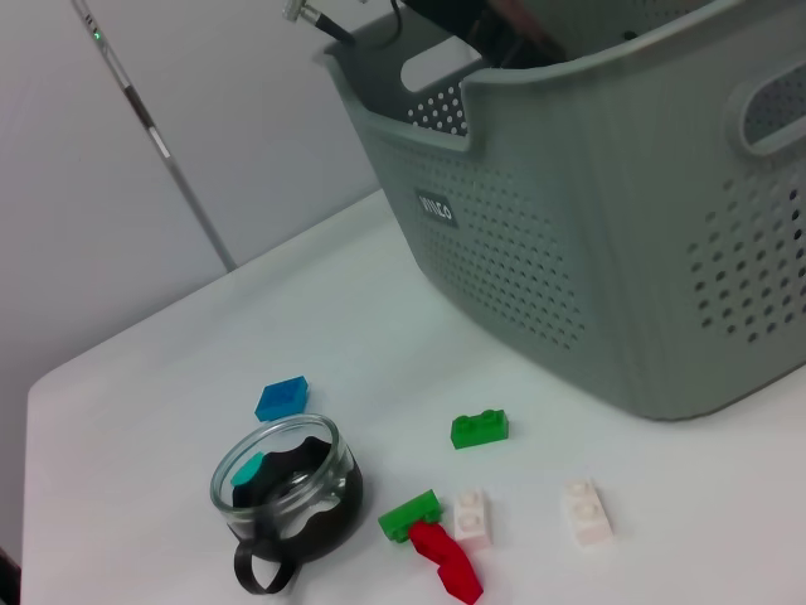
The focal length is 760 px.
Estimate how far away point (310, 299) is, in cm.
69.6
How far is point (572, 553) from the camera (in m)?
0.347
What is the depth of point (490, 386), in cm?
47.8
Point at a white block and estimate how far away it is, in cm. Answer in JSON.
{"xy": [583, 504], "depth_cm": 35.5}
